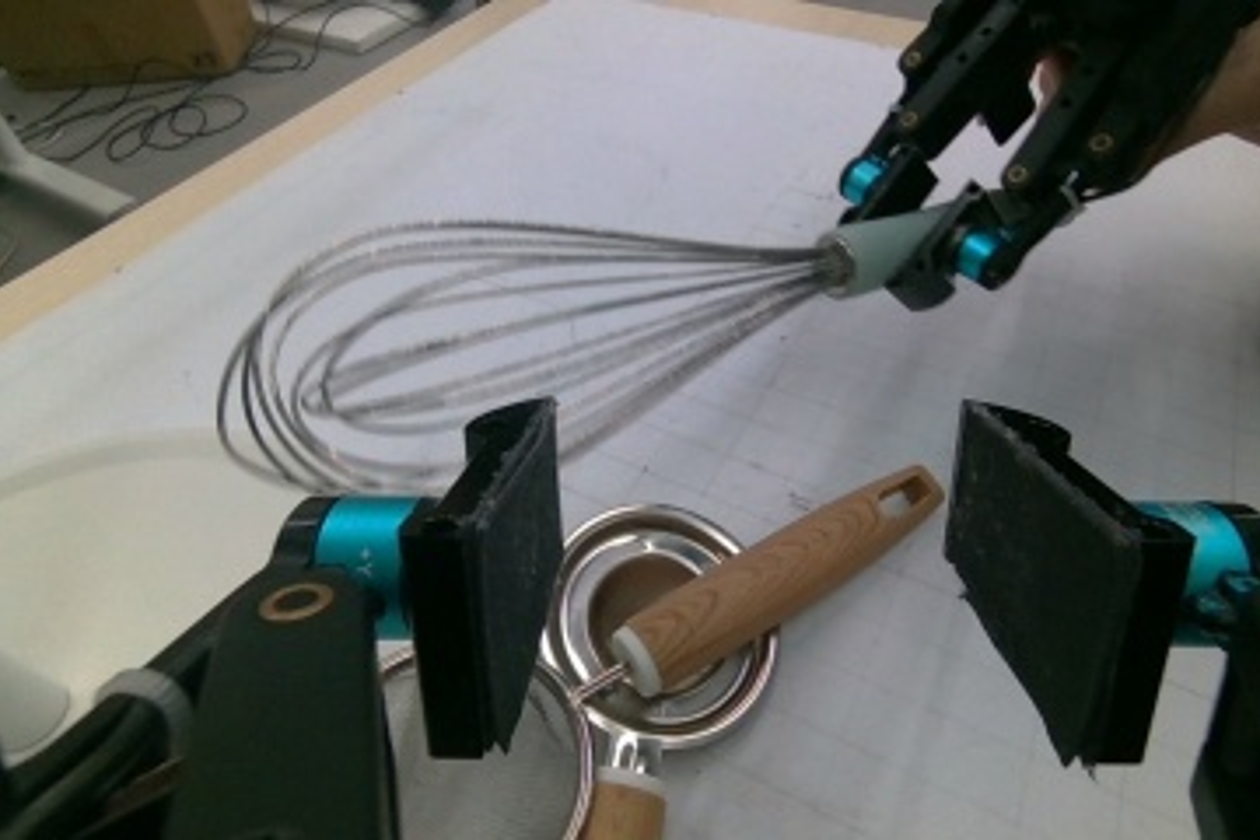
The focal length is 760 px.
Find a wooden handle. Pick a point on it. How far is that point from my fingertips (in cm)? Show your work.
Where the fingertips would meet: at (753, 461), depth ≈ 11.2 cm
Wooden handle: at (628, 803), depth ≈ 18.1 cm
Ahead = object depth - fingertip depth = 18.1 - 11.2 = 6.9 cm
Right of the fingertips ≈ -2.3 cm
Down from the fingertips ≈ 8.6 cm
Total distance = √(ahead² + right² + down²) = √(6.9² + (-2.3)² + 8.6²) = 11.3 cm
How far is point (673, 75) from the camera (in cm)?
48.7
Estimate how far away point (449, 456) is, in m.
0.279
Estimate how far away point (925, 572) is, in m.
0.245
